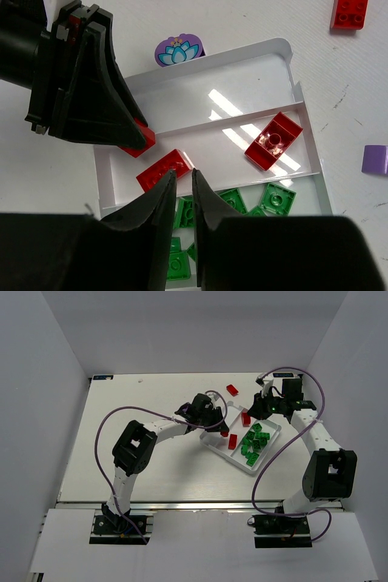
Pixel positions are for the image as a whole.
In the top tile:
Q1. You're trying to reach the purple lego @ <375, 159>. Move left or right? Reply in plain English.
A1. The purple lego @ <375, 159> lies to the gripper's right.

